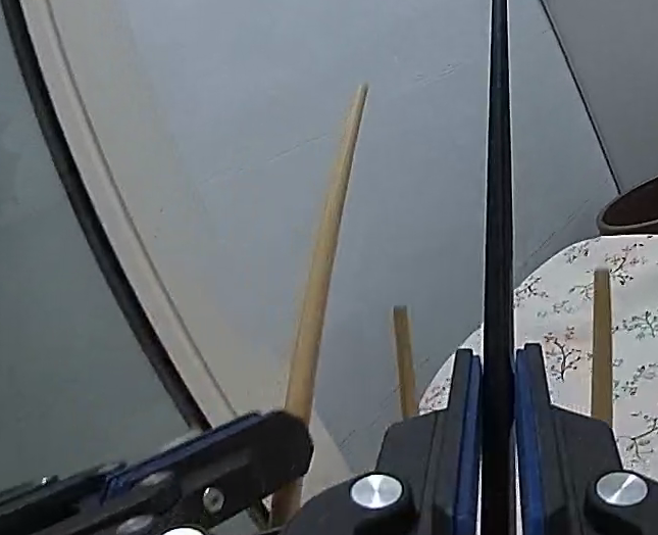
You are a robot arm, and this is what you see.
- Which is the more faraway one, the spot at pixel (377, 404) or the spot at pixel (624, 112)?
- The spot at pixel (624, 112).
- Let me know the depth of the spot at pixel (580, 63). A rough figure will do.
- 102 centimeters.
- Compute the depth of the spot at pixel (43, 109) in camera coordinates. A rough figure will do.
- 38 centimeters.
- closest to cam between the spot at pixel (311, 151) and the spot at pixel (536, 137)?
- The spot at pixel (311, 151).
- Tell me the distance from the camera to the spot at pixel (319, 0). A rough figure will do.
- 69 centimeters.
- Report the point-to-point distance between the spot at pixel (536, 137) and the spot at pixel (311, 151). A rough figure will do.
- 45 centimeters.
- How much is the distance from the spot at pixel (624, 112) to the spot at pixel (377, 404)? A rough figure will do.
- 71 centimeters.
